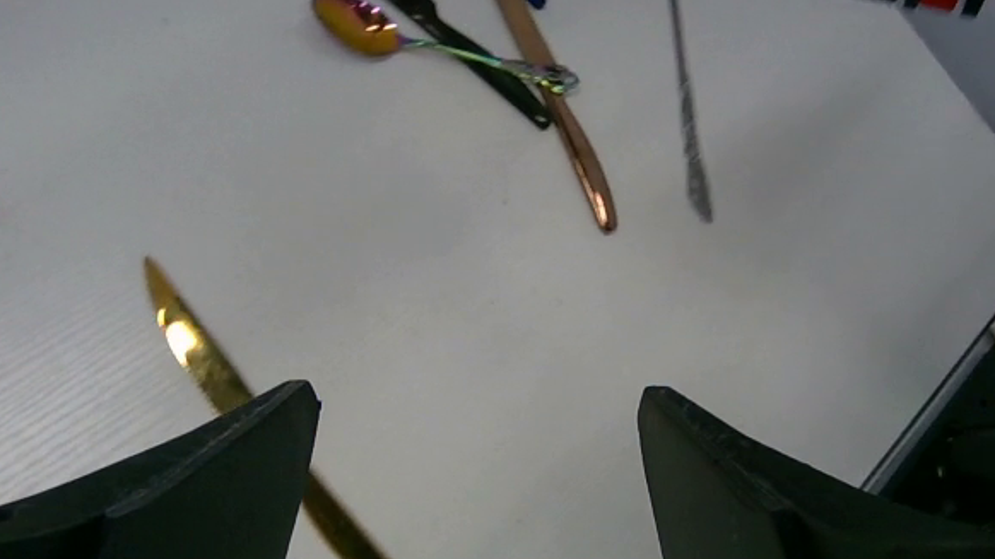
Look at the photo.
If the robot moves its gripper to the left, does the gripper head toward the gold knife at pixel 194,346?
[A] Yes
[B] No
A
From the camera's viewpoint, is the iridescent spoon at pixel 358,21 to the left of the gripper?
[A] No
[B] Yes
B
With respect to the gold knife at pixel 194,346, does the iridescent spoon at pixel 358,21 appear down or up in the frame?
[A] up
[B] down
A
